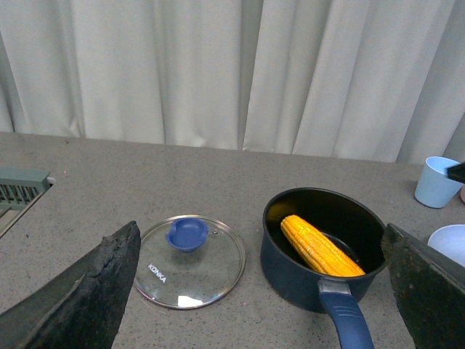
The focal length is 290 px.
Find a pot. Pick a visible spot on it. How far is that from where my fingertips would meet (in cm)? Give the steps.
Where the fingertips would meet: pixel (261, 232), depth ≈ 10.2 cm
Pot: pixel (351, 225), depth ≈ 44.8 cm
Forward = object depth - fingertip depth = 44.8 - 10.2 = 34.6 cm
Right of the fingertips ≈ 17.4 cm
Down from the fingertips ≈ 5.3 cm
Straight-line distance = √(forward² + right² + down²) = √(34.6² + 17.4² + 5.3²) = 39.1 cm
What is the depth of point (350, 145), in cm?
71.2
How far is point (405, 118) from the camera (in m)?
0.67
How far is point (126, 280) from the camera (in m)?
0.09
